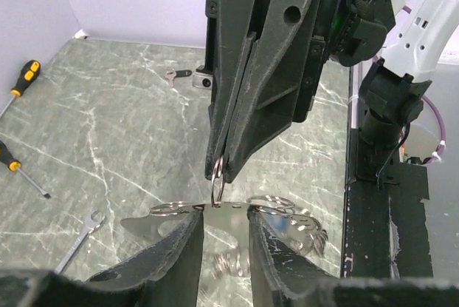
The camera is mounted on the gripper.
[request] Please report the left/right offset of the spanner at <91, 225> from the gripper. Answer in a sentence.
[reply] Compared with the fingertips, the spanner at <91, 225> sits off to the side by 22.4 centimeters to the left.
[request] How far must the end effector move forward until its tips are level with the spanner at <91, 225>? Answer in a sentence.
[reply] The gripper's remaining advance to be level with the spanner at <91, 225> is 17.2 centimeters.
